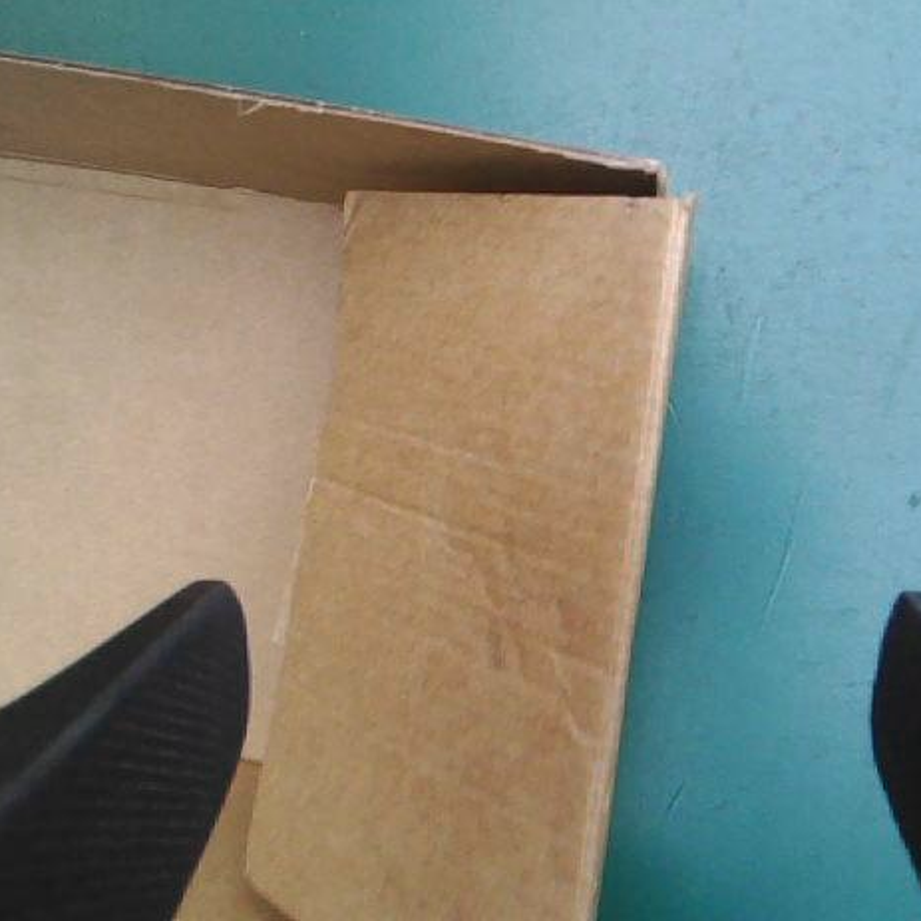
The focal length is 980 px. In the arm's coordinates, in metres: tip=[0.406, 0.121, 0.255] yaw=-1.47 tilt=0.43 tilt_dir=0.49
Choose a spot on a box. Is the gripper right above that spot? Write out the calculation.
Box: at (124, 343)
Spot straight below the gripper: (613, 581)
Error right in the picture ≈ -0.168 m
Error up in the picture ≈ 0.052 m
Picture right, in the arm's axes = (cos(yaw), sin(yaw)) = (cos(-1.47), sin(-1.47)) = (0.101, -0.995)
Picture up, in the arm's axes = (-sin(yaw), cos(yaw)) = (0.995, 0.101)
Move = error right × picture right + error up × picture up = -0.168 × (0.101, -0.995) + 0.052 × (0.995, 0.101) = (0.035, 0.172) m
Target = tip + move = (0.406, 0.121) + (0.035, 0.172) = (0.441, 0.293) m
Distance to move = √(0.035² + 0.172²) = 0.176 m
Lined up (within 0.02 m)? 0.176 ≥ 0.02, so no
